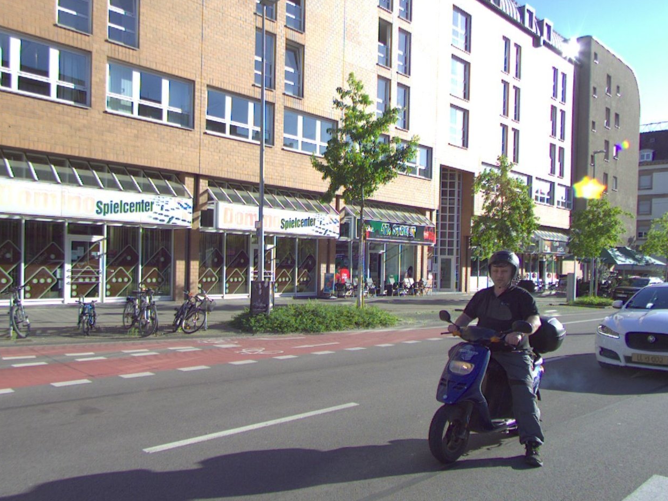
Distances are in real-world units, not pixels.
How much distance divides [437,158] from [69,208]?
21.0m

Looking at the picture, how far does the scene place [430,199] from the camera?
30340 millimetres

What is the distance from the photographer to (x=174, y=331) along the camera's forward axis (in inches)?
491

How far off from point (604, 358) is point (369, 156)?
8.49m

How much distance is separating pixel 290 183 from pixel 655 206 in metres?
66.6

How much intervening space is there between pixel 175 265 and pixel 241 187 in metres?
5.59

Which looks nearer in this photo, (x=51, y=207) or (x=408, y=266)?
(x=51, y=207)

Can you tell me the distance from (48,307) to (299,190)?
12.0 meters

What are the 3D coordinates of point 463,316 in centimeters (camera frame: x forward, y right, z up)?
(516, 120, -60)

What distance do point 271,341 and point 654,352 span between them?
23.0 ft

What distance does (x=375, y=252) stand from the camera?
104 ft

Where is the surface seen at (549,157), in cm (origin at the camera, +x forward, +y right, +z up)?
(4143, 1556, 652)

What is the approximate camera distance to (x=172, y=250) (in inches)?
766

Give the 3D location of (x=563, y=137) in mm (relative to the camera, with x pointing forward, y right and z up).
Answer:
(43359, 17342, 8265)

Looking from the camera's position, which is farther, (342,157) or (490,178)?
(490,178)

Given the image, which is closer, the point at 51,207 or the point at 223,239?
the point at 51,207

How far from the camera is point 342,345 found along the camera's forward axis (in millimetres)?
11224

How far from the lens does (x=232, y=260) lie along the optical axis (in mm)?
21583

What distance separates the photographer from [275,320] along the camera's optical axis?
13.8m

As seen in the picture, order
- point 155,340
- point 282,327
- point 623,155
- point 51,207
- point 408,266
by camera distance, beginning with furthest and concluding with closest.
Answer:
point 623,155, point 408,266, point 51,207, point 282,327, point 155,340

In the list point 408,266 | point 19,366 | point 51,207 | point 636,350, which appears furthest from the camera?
point 408,266

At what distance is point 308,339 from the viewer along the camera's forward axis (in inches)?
477

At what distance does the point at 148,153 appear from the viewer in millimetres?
17817
